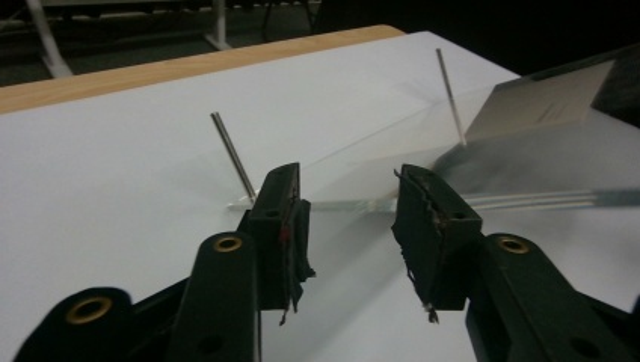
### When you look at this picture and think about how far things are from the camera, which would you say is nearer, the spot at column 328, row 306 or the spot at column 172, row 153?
The spot at column 328, row 306

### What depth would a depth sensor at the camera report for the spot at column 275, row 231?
Approx. 7.3 centimeters

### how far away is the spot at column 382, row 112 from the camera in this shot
Approx. 38.5 centimeters

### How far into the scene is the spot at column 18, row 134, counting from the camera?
Approx. 25.4 centimeters

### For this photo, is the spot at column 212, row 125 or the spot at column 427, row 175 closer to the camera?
The spot at column 427, row 175

